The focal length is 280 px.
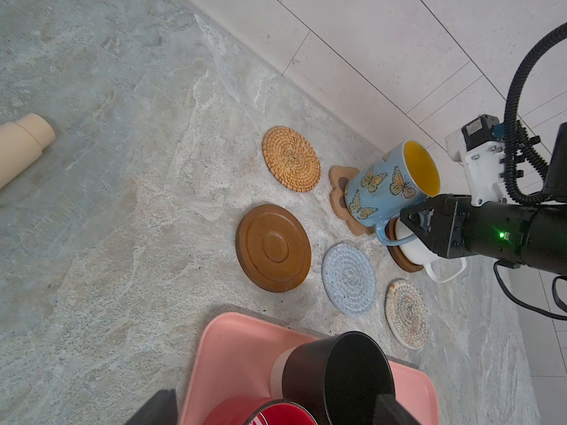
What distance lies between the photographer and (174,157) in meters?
0.343

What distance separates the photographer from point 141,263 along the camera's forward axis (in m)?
0.275

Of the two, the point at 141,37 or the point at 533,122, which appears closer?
the point at 141,37

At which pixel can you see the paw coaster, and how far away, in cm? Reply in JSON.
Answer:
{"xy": [338, 194], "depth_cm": 47.5}

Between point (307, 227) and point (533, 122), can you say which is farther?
point (533, 122)

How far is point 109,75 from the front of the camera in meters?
0.339

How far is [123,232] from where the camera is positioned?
0.278 metres

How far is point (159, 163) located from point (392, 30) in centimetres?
41.1

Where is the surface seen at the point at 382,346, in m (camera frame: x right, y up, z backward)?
(0.148, -0.190, -0.408)

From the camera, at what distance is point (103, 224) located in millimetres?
271

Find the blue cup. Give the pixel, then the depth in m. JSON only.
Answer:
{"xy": [388, 184], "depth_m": 0.408}

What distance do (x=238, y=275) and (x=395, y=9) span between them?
43.8 centimetres

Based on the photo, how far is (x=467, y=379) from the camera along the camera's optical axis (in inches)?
19.38

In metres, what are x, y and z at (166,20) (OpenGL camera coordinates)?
(-0.168, 0.253, -0.423)

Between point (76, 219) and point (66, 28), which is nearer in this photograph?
point (76, 219)

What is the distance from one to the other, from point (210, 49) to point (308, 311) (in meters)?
0.391

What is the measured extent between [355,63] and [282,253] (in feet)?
1.173

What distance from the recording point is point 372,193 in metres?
0.429

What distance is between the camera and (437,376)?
452 mm
